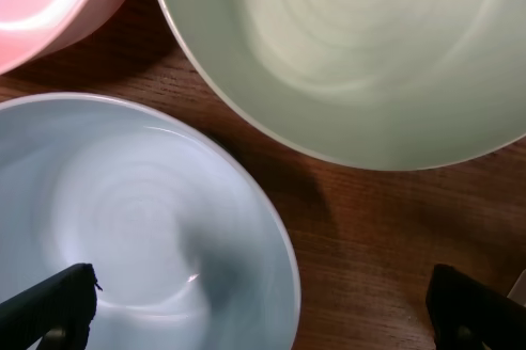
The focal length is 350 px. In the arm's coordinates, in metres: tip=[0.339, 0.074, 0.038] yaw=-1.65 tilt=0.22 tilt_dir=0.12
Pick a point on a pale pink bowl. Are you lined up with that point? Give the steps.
Pale pink bowl: pixel (4, 13)
Spot straight below the gripper: (263, 246)
Offset right in the image: about -0.096 m
Offset up in the image: about 0.077 m
Image right, in the arm's axes = (cos(yaw), sin(yaw)) = (cos(-1.65), sin(-1.65)) = (-0.079, -0.997)
Image up, in the arm's axes = (-sin(yaw), cos(yaw)) = (0.997, -0.079)
Move = offset right * image right + offset up * image up = -0.096 * (-0.079, -0.997) + 0.077 * (0.997, -0.079) = (0.084, 0.090) m
Goal = tip + move = (0.339, 0.074) + (0.084, 0.090) = (0.423, 0.164) m
Distance to move = sqrt(0.084^2 + 0.090^2) = 0.123 m
Lined up (within 0.02 m)? 0.123 >= 0.02, so no
